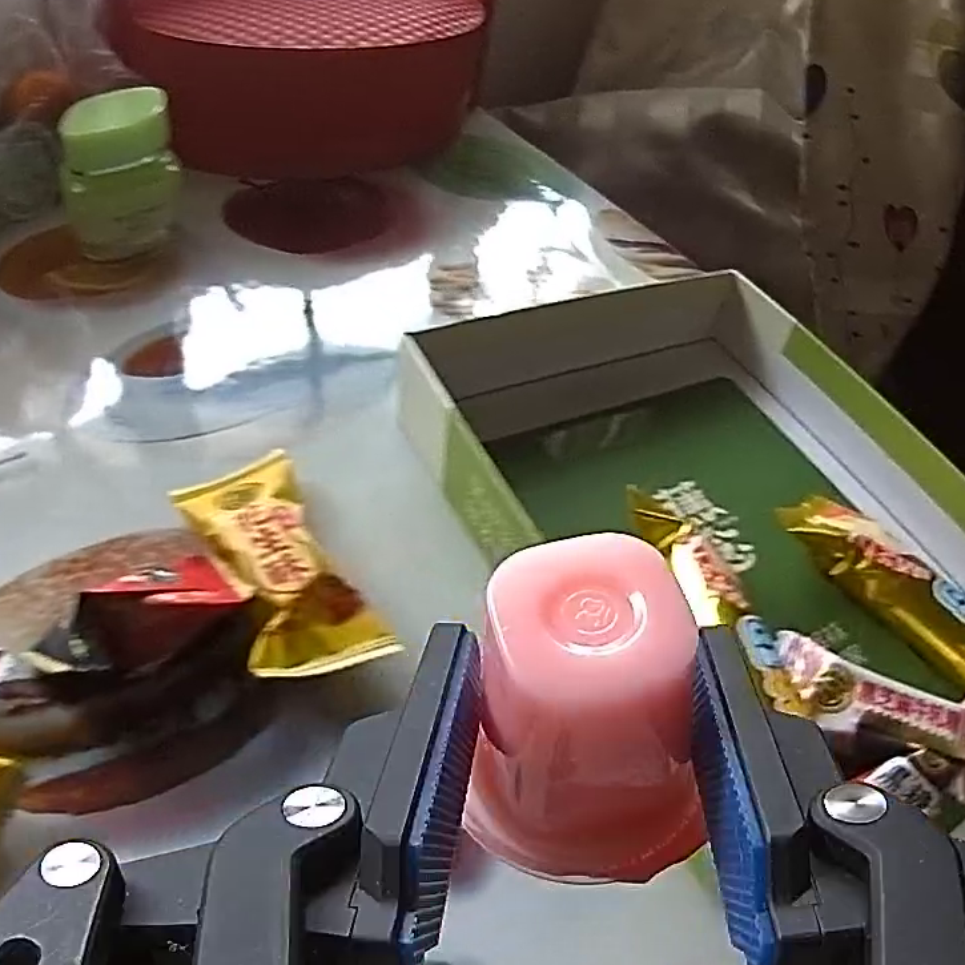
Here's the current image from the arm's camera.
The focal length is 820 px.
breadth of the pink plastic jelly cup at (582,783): 3 centimetres
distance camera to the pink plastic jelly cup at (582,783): 10 centimetres
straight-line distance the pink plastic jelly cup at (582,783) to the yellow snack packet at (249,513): 15 centimetres
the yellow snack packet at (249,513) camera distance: 22 centimetres
